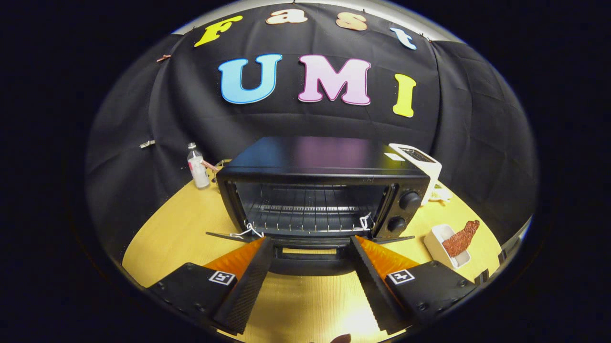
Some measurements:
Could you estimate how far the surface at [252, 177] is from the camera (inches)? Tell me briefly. The depth of the surface at [252, 177] is 8.0 inches.
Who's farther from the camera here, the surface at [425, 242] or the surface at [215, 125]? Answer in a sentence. In terms of distance to the camera, between the surface at [425, 242] and the surface at [215, 125] the larger belongs to the surface at [215, 125].
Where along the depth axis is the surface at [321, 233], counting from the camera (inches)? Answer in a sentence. The z-distance from the camera to the surface at [321, 233] is 11.4 inches.
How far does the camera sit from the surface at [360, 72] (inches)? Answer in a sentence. The surface at [360, 72] lies at roughly 22.9 inches from the camera.
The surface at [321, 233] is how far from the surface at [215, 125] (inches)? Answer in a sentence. The distance from the surface at [215, 125] to the surface at [321, 233] is 30.1 inches.
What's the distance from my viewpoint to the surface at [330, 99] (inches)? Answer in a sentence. The surface at [330, 99] lies at roughly 26.0 inches from the camera.
